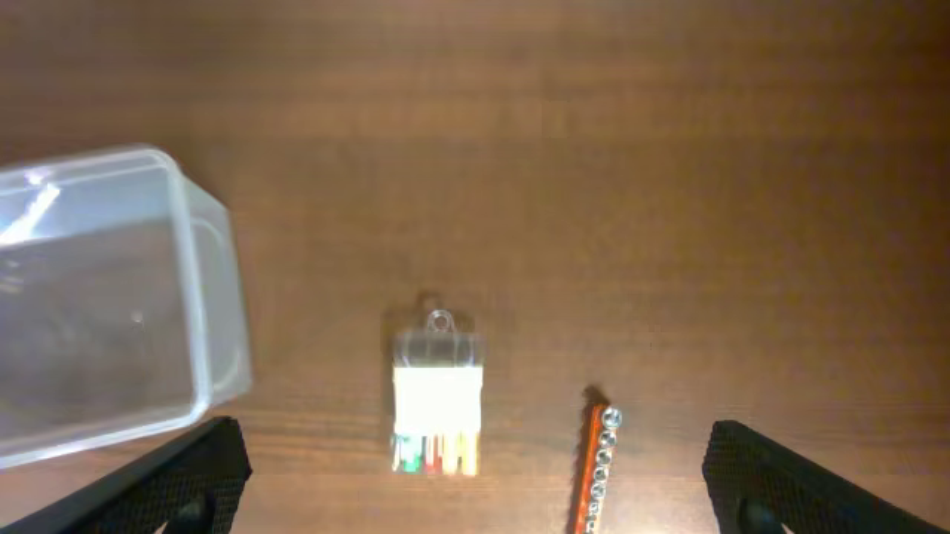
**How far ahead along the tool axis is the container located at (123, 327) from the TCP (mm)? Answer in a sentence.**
That'd be 268 mm.

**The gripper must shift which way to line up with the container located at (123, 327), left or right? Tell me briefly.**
Hmm, left.

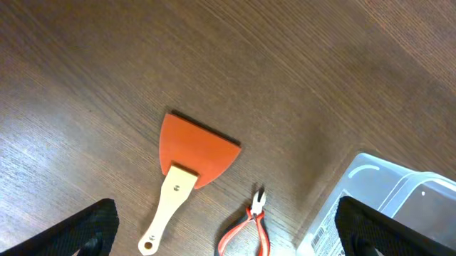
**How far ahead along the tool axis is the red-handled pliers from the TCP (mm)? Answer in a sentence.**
That'd be 146 mm.

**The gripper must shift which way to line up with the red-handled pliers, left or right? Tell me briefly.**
Hmm, right.

